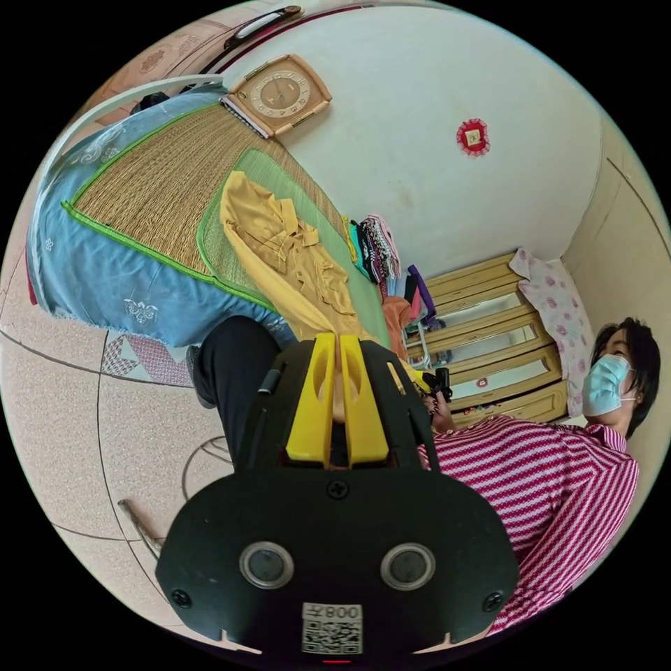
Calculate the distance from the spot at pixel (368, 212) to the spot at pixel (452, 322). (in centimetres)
140.7 centimetres

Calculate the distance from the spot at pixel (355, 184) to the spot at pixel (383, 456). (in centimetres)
140.8 centimetres

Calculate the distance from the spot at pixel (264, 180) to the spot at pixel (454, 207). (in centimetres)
142.3 centimetres

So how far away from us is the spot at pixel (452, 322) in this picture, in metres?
1.908 metres

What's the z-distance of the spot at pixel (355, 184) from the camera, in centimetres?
101.0 centimetres

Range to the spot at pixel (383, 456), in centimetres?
6.1 centimetres

